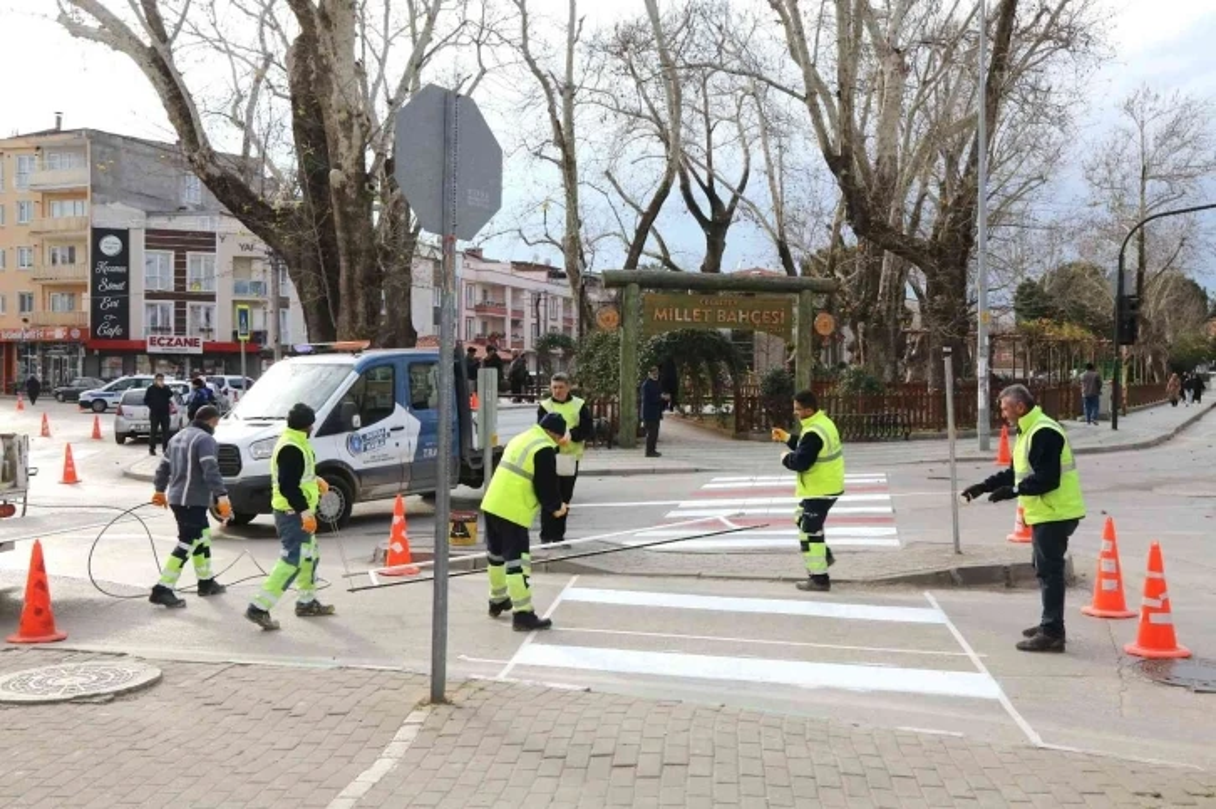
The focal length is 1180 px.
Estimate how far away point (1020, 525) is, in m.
12.328
